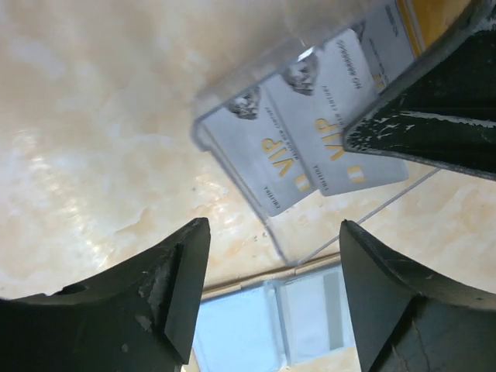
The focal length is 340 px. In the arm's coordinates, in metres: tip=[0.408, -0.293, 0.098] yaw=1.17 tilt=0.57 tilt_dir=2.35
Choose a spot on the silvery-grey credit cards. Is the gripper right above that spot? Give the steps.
Silvery-grey credit cards: at (303, 143)
Going straight down, the gripper lands at: (245, 179)
Gap right in the picture ~ 0.033 m
Gap up in the picture ~ 0.026 m
Picture right, in the arm's axes = (cos(yaw), sin(yaw)) = (cos(1.17), sin(1.17)) = (0.390, 0.921)
Picture up, in the arm's axes = (-sin(yaw), cos(yaw)) = (-0.921, 0.390)
Move = gap right * picture right + gap up * picture up = 0.033 * (0.390, 0.921) + 0.026 * (-0.921, 0.390) = (-0.011, 0.041) m
New position = tip + move = (0.408, -0.293) + (-0.011, 0.041) = (0.397, -0.252) m
Distance to move = sqrt((-0.011)**2 + 0.041**2) = 0.042 m
Lined up (within 0.02 m)? 0.042 >= 0.02, so no
